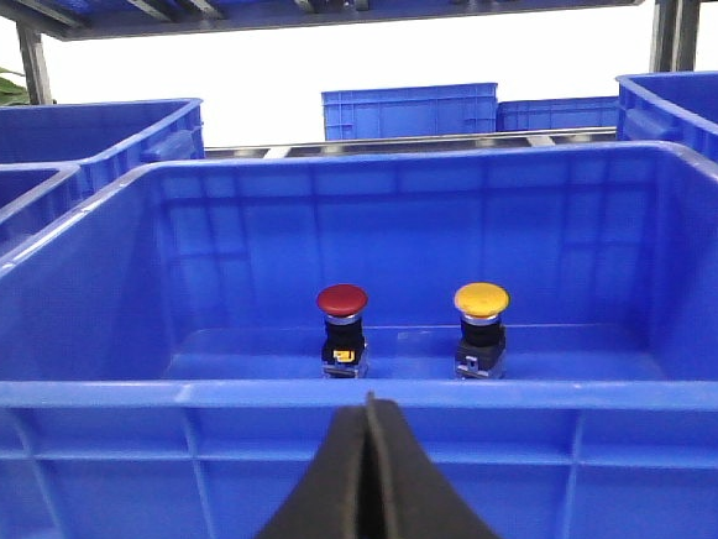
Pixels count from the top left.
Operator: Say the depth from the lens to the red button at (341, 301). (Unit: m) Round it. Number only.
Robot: 0.45
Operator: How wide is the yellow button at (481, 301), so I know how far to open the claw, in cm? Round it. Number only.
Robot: 4
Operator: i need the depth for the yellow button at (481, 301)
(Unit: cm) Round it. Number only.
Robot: 44
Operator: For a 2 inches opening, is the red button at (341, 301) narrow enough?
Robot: Yes
